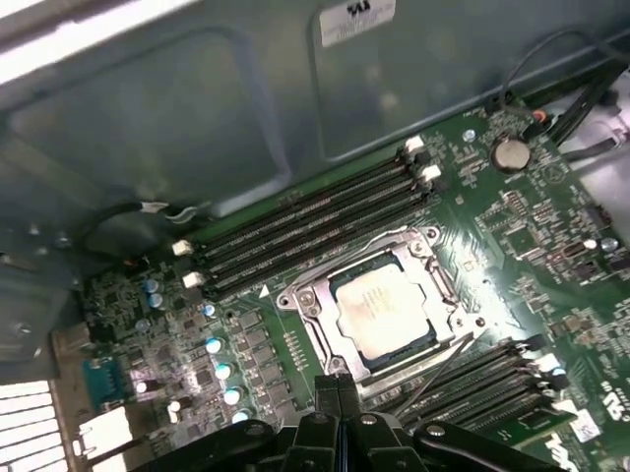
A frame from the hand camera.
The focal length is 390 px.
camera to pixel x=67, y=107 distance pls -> ~12.7 cm
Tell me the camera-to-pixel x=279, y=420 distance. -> ~20.2 cm
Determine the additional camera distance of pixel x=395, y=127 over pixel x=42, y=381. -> ~5.1 cm
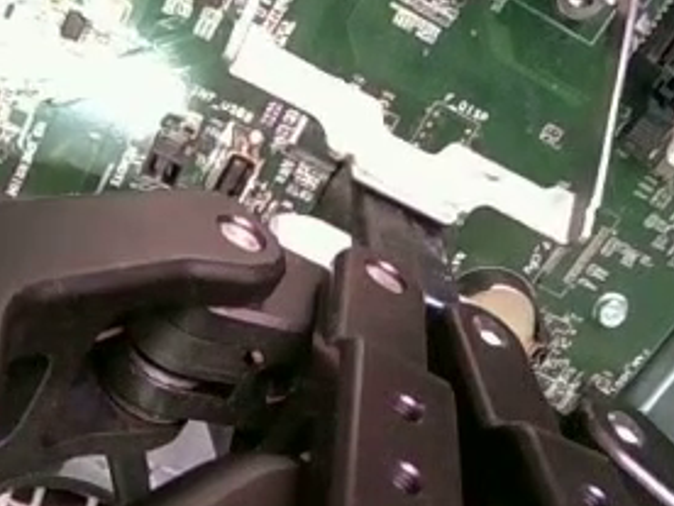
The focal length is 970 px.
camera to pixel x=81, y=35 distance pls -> ~18.2 cm
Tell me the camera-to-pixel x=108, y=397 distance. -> ~10.8 cm
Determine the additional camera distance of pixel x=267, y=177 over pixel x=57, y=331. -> ~10.4 cm
